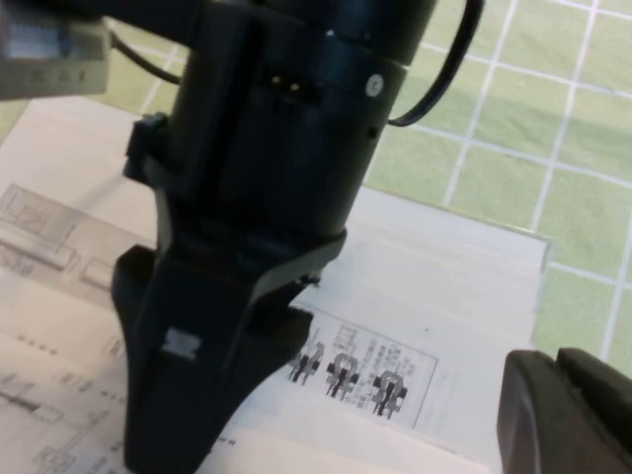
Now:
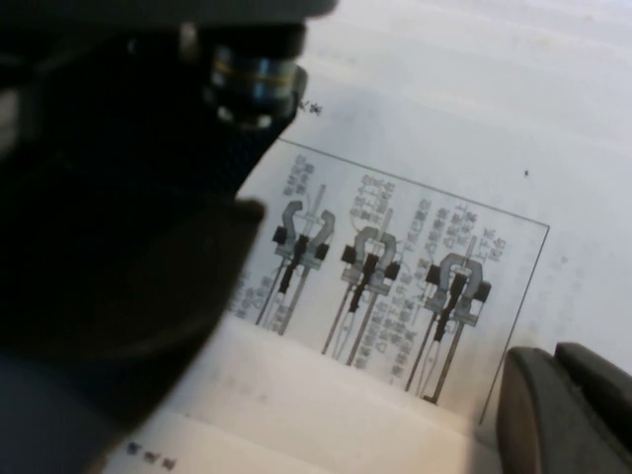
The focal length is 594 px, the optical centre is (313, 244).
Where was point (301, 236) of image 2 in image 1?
[304, 356]
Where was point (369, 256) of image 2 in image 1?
[342, 369]
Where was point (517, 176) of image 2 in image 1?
[422, 330]
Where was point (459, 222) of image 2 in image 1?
[392, 353]
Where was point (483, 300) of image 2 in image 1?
[403, 398]
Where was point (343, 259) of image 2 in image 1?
[327, 370]
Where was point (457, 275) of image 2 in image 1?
[390, 382]
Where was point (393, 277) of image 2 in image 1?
[355, 382]
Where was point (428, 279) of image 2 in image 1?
[374, 384]
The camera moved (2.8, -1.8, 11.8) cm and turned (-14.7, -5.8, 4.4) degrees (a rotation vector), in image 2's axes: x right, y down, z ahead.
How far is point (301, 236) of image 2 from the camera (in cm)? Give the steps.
Same point in image 1: (304, 356)
Lens distortion: small
Corrected for the turn = (304, 356) rotated by (14.7, 5.8, -4.4) degrees = (367, 200)
Disparity in x = 367 - 301 = 66 px
Pixels from centre = 367 - 313 = 54 px
Depth = (focal length * move right - pixels from centre * move ahead) / disparity = (594 * 2.8 - 54 * 11.8) / 66 = (1663.2 - 637.2) / 66 = 1026 / 66 = 15.5 cm
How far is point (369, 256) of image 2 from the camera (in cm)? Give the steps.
Same point in image 1: (342, 369)
Lens distortion: small
Corrected for the turn = (342, 369) rotated by (14.7, 5.8, -4.4) degrees = (405, 210)
Disparity in y = 210 - 256 = -46 px
Pixels from centre = 210 - 244 = -34 px
Depth = (focal length * move down - pixels from centre * move ahead) / disparity = (594 * (-1.8) - (-34) * 11.8) / (-46) = (-1069.2 - (-401.2)) / (-46) = -668 / (-46) = 14.5 cm
